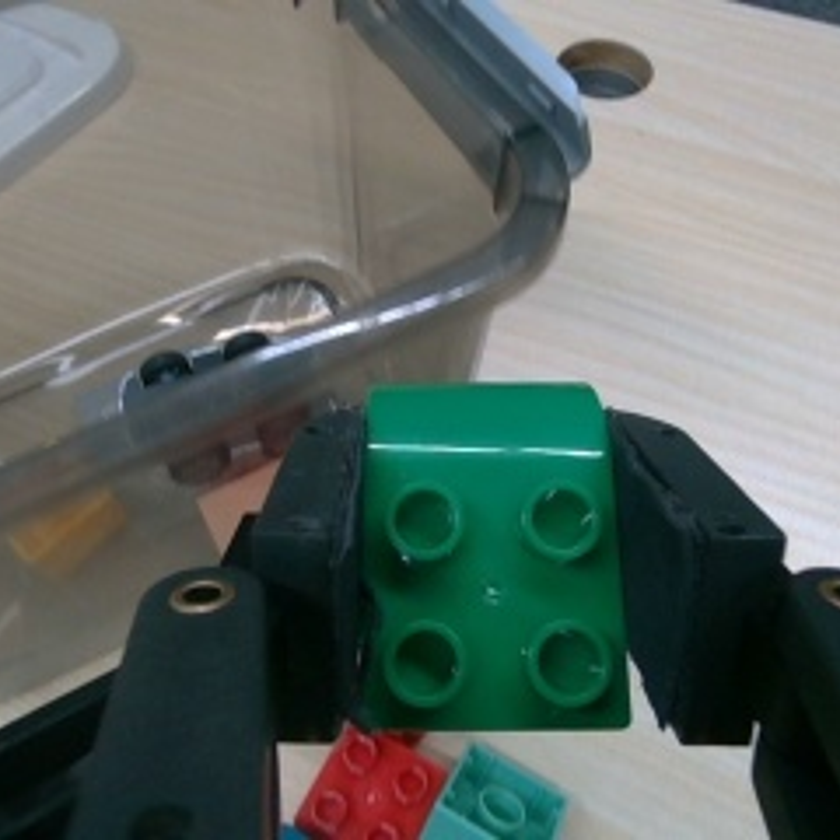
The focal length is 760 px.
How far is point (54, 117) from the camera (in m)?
0.24
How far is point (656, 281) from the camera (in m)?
0.32
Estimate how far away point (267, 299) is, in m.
0.32
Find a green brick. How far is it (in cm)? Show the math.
Pixel: (488, 498)
Endpoints: (497, 386), (497, 729)
Size in pixels = 729 - 386 = 343 px
True size ~ 4.3 cm
Depth = focal length * true size / size in pixels = 760 * 4.3 / 343 = 9.5 cm
